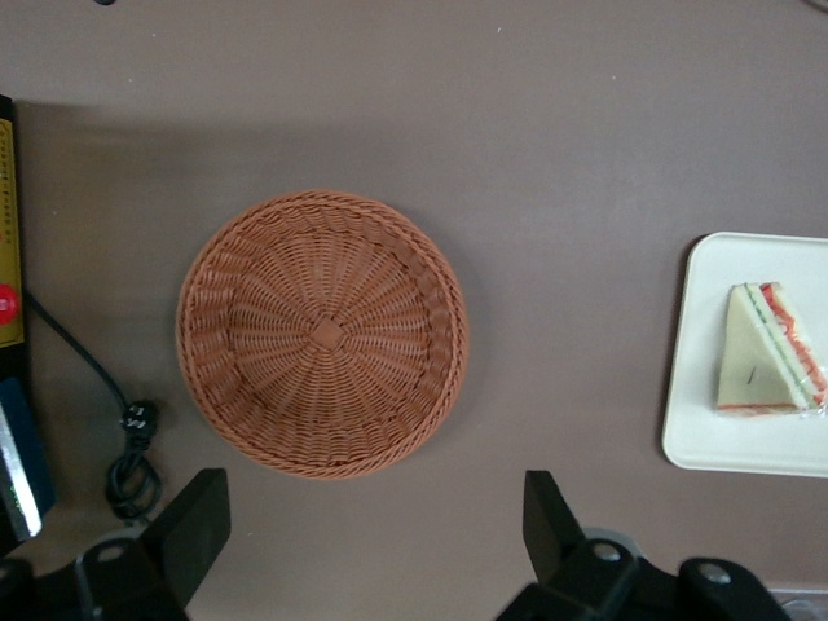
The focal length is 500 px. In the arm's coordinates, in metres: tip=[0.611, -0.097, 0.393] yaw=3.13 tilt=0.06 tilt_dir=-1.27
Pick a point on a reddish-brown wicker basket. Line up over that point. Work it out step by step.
Reddish-brown wicker basket: at (324, 330)
Where the gripper would land: (410, 326)
Error right in the picture ~ -0.093 m
Error up in the picture ~ -0.004 m
Picture right, in the arm's axes = (cos(yaw), sin(yaw)) = (cos(3.13), sin(3.13)) = (-1.000, 0.012)
Picture up, in the arm's axes = (-sin(yaw), cos(yaw)) = (-0.012, -1.000)
Move = error right * picture right + error up * picture up = -0.093 * (-1.000, 0.012) + (-0.004) * (-0.012, -1.000) = (0.093, 0.003) m
Target = tip + move = (0.611, -0.097) + (0.093, 0.003) = (0.704, -0.094) m
Length of the move = sqrt(0.093**2 + 0.003**2) = 0.093 m
Lined up already (within 0.02 m)? 0.093 >= 0.02, so no
